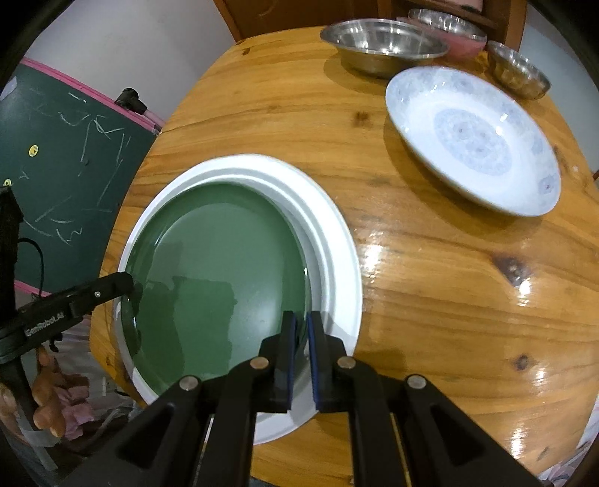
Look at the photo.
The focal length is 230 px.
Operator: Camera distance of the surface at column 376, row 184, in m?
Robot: The camera is 0.157 meters from the surface at column 376, row 184.
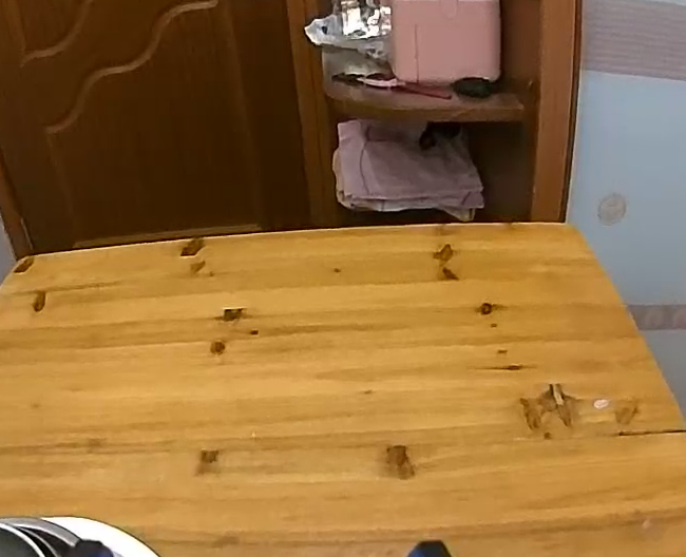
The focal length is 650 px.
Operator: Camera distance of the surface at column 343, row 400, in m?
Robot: The camera is 0.499 meters from the surface at column 343, row 400.
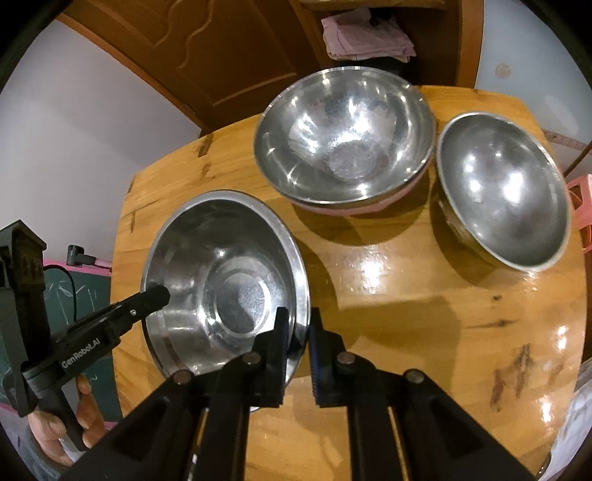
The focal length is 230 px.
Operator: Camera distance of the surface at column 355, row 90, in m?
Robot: The camera is 0.130 meters from the surface at column 355, row 90.
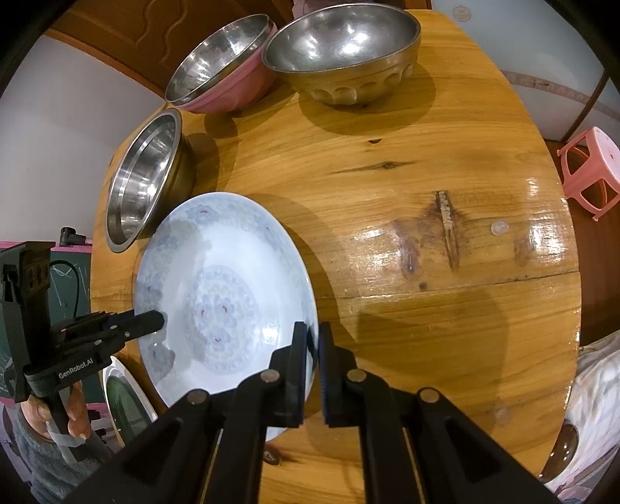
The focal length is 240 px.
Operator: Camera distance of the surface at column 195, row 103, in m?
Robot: The camera is 0.144 meters from the surface at column 195, row 103.
